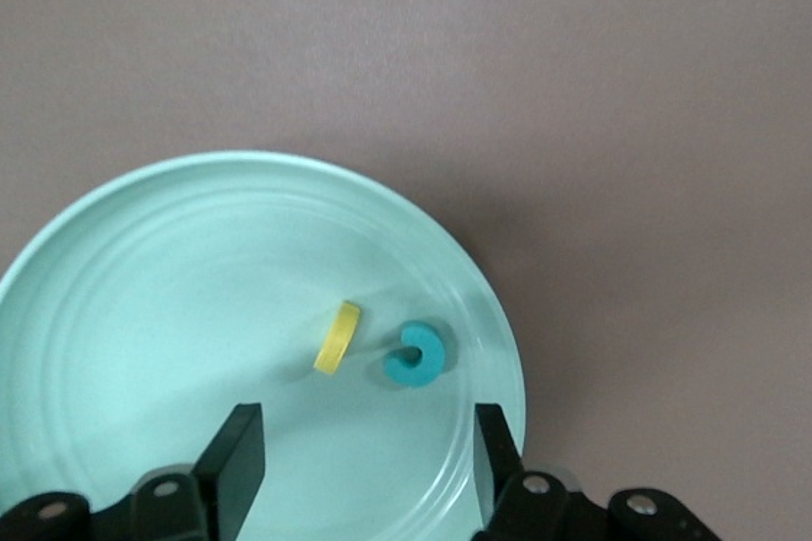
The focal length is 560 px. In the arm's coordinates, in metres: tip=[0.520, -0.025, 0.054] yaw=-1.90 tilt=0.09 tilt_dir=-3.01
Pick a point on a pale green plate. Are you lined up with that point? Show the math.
Pale green plate: pixel (109, 298)
Where the gripper would land: (370, 356)
Gap right in the picture ≈ -0.096 m
Gap up in the picture ≈ 0.026 m
Picture right, in the arm's axes = (cos(yaw), sin(yaw)) = (cos(-1.90), sin(-1.90)) = (-0.323, -0.946)
Picture up, in the arm's axes = (-sin(yaw), cos(yaw)) = (0.946, -0.323)
Move = gap right × picture right + gap up × picture up = -0.096 × (-0.323, -0.946) + 0.026 × (0.946, -0.323) = (0.056, 0.082) m
Goal = tip + move = (0.520, -0.025) + (0.056, 0.082) = (0.576, 0.057) m
Length of the move = √(0.056² + 0.082²) = 0.099 m
Lined up (within 0.02 m)? 0.099 ≥ 0.02, so no
